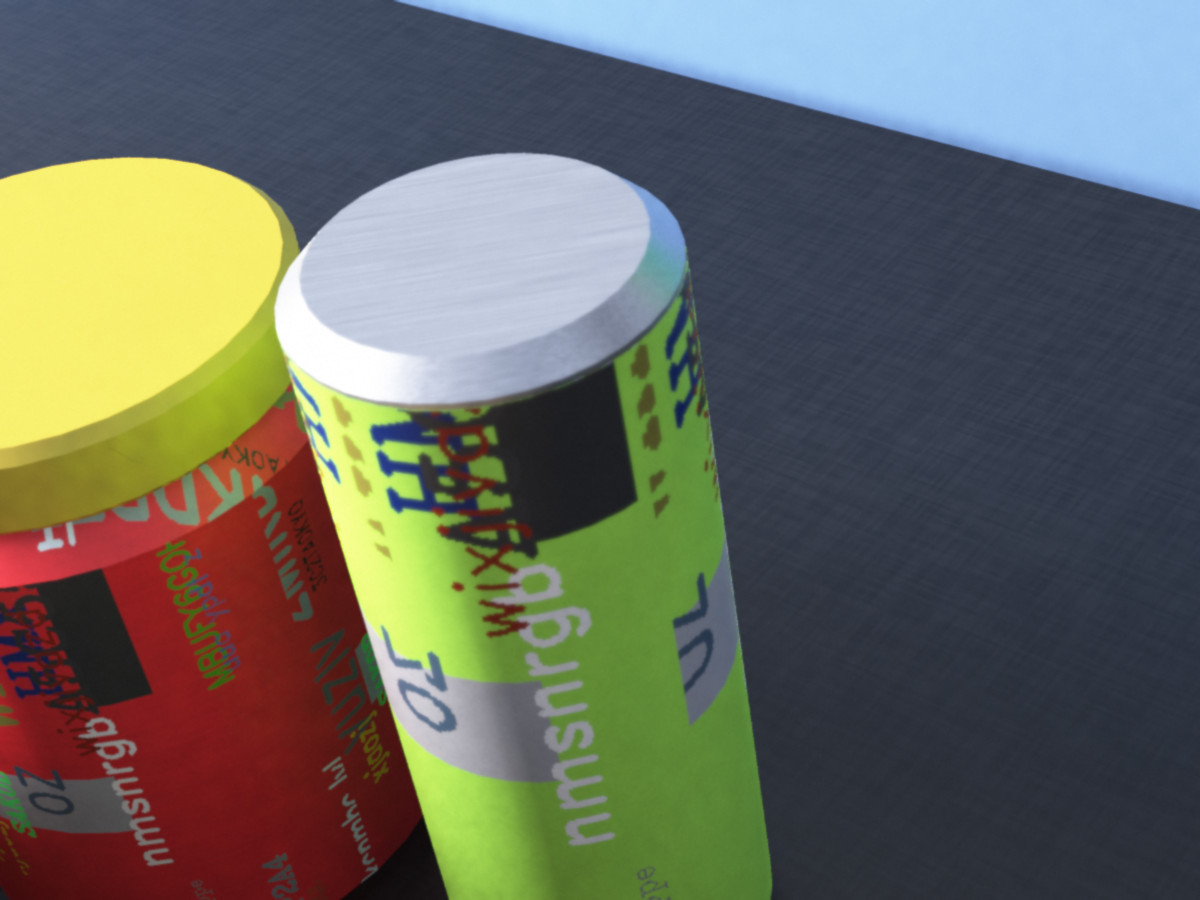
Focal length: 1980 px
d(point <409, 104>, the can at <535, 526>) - 33.6 cm.
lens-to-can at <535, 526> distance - 24.5 cm.
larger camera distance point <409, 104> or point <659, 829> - Point <409, 104>.
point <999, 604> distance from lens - 37.6 cm.
